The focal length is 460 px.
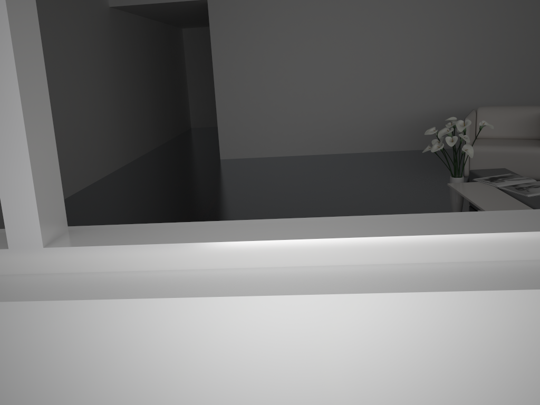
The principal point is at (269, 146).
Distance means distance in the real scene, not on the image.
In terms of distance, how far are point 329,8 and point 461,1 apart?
69.1 inches

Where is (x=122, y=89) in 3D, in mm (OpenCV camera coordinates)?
(-2183, -847, 6853)

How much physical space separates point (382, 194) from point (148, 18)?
18.2 ft

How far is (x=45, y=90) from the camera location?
1053 millimetres

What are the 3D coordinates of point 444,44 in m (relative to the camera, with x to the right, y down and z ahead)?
(2.37, -1.40, 6.31)

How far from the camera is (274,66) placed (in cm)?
652

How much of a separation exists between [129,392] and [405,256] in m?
1.00

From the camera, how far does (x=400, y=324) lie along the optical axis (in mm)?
1325

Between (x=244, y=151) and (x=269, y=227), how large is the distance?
18.8 ft

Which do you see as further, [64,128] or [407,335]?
[64,128]

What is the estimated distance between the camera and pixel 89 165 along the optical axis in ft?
18.8

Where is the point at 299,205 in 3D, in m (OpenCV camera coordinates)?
(0.27, 0.55, 4.34)

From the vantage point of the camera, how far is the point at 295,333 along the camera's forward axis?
1.35 meters

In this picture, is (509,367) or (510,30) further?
(510,30)

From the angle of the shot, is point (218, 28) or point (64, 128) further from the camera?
point (218, 28)

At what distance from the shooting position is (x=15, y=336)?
142 centimetres

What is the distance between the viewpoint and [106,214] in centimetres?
444

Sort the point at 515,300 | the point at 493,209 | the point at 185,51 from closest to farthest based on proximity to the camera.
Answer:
the point at 515,300, the point at 493,209, the point at 185,51

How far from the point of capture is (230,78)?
6597 millimetres

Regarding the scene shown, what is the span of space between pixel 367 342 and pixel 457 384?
0.29m

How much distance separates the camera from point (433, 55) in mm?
6345

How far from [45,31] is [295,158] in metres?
3.45

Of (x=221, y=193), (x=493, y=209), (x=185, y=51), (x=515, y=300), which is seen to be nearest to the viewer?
(x=515, y=300)
